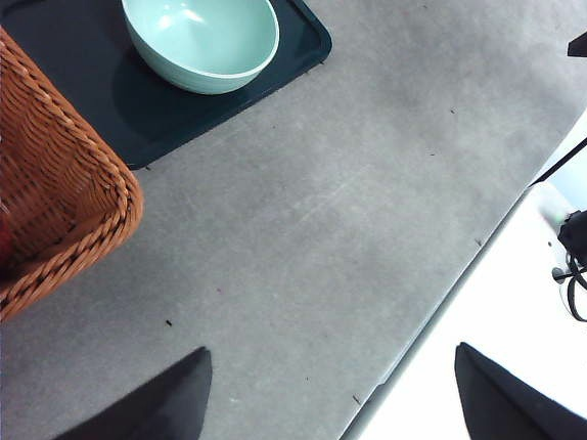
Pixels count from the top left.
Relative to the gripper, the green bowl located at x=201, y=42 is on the left.
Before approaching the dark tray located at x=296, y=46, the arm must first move 4 cm to the left and 10 cm up.
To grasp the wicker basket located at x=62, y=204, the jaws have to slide left.
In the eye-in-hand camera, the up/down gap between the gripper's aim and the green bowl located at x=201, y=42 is 10 cm up.
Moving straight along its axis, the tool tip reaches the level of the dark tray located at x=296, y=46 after 40 cm.
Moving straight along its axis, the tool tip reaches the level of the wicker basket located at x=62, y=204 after 20 cm.
